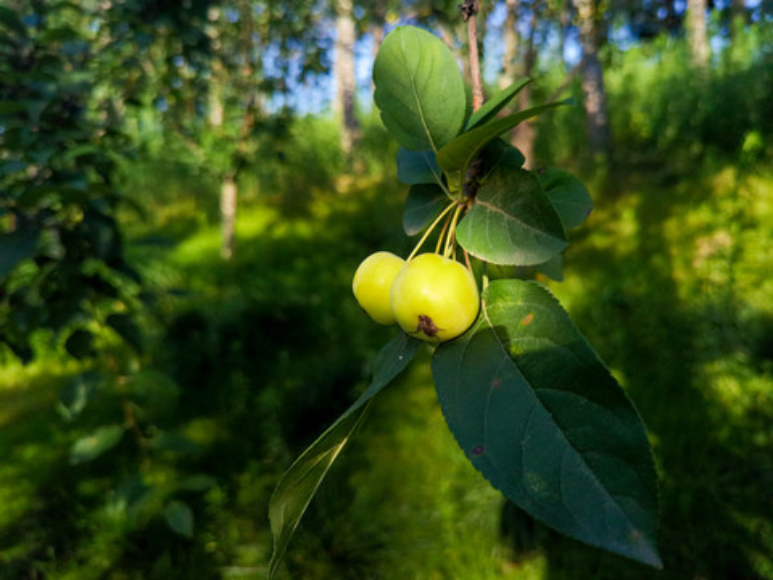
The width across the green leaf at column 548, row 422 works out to 4 centimetres.
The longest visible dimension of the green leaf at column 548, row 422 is 8 centimetres.
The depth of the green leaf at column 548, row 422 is 15 centimetres.
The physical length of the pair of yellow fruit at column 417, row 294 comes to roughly 3 centimetres.
